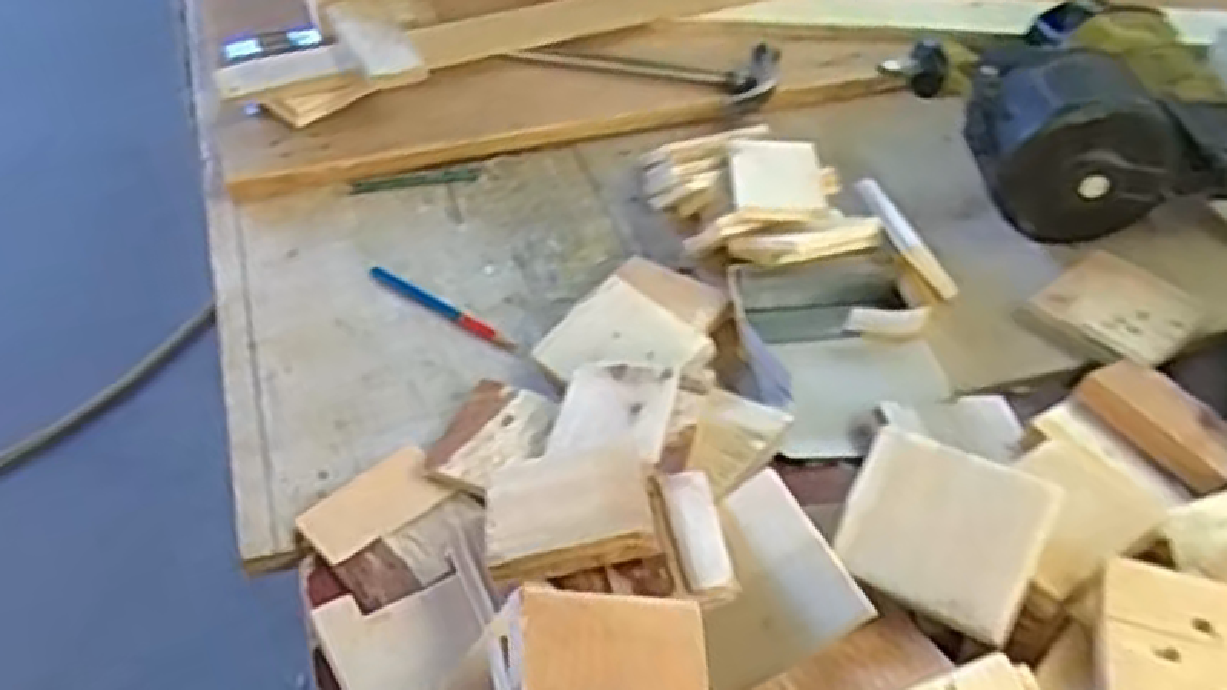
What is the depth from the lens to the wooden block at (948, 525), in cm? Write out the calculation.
Edge pixels: (848, 491), (1036, 571)
Actual span across the line of sight ≈ 10.3 cm
Apparent span = √((1036 − 848)² + (571 − 491)²) = 204 px
Focal length ≈ 1130 px
Depth = focal length × actual span / apparent span = 1130 × 10.3 / 204 = 57.1 cm
